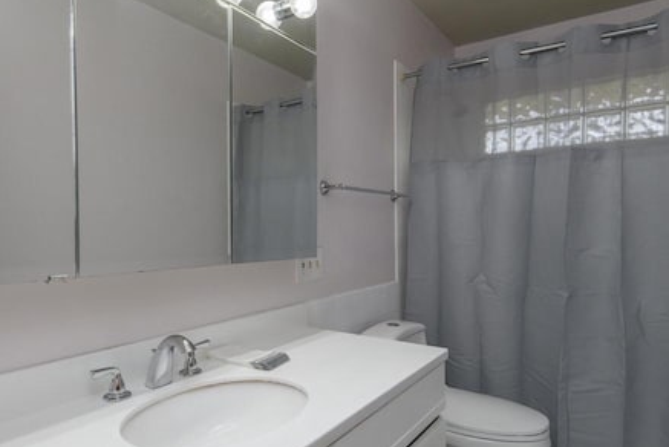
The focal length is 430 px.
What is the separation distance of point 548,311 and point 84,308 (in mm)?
1696

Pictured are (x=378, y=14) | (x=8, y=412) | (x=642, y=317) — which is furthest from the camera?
(x=378, y=14)

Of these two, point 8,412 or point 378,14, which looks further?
point 378,14

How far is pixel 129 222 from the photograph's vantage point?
986 millimetres

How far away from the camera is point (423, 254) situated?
211cm

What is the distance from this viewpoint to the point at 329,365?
1.09 meters

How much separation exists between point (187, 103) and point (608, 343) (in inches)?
68.0

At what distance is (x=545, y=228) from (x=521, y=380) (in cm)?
67

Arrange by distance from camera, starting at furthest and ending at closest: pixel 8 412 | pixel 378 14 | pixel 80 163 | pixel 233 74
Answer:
1. pixel 378 14
2. pixel 233 74
3. pixel 80 163
4. pixel 8 412

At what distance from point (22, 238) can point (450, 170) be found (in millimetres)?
1730

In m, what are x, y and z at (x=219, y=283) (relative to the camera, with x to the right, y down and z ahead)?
(-0.33, 0.18, 1.22)

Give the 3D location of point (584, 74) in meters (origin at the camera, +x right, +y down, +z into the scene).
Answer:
(0.98, -0.58, 1.76)

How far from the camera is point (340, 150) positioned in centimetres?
172

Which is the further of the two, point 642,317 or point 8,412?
point 642,317

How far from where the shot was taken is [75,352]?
2.89 feet

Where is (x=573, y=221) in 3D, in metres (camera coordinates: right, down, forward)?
(0.95, 0.00, 1.75)

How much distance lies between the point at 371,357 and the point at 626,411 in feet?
3.94

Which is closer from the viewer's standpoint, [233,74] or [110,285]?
[110,285]

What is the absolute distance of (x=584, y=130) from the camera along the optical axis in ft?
5.73

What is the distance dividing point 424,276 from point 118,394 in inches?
60.3

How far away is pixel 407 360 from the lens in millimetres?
1120

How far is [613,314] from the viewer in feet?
5.48

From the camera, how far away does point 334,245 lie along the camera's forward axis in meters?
1.68
